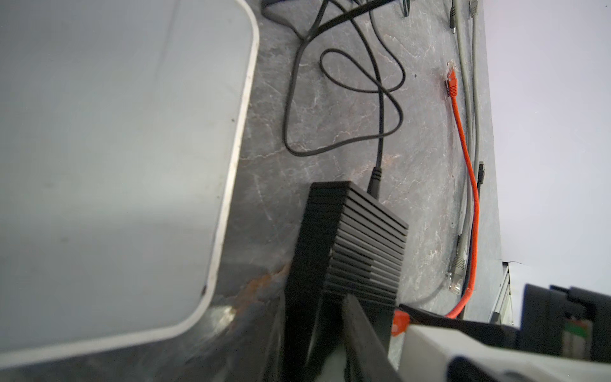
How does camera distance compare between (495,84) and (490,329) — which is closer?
(490,329)

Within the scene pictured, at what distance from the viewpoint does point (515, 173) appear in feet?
1.733

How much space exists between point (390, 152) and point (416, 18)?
0.162m

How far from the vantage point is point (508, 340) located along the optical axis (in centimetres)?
11.0

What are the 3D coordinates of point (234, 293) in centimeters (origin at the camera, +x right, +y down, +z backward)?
(-3.2, 4.2, -9.1)

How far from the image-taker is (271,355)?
68mm

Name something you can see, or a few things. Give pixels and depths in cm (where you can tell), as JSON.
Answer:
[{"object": "switch", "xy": [360, 238], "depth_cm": 10.6}, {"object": "black power lead", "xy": [375, 180]}, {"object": "pale grey rounded panel", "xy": [115, 166], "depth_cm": 5.3}]

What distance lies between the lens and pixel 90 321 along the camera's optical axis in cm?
4.9

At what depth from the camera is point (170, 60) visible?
61 millimetres

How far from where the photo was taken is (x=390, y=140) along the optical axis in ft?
0.611

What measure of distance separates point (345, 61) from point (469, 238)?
30.4cm

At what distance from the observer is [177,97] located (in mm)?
62

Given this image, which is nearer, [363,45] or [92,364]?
[92,364]

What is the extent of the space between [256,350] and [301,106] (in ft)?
0.346

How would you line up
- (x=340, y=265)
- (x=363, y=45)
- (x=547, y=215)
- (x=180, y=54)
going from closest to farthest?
(x=180, y=54)
(x=340, y=265)
(x=363, y=45)
(x=547, y=215)

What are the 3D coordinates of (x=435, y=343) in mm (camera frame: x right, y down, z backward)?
(42, 48, -71)

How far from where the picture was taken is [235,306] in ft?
0.301

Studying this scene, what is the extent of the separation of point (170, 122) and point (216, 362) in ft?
0.283
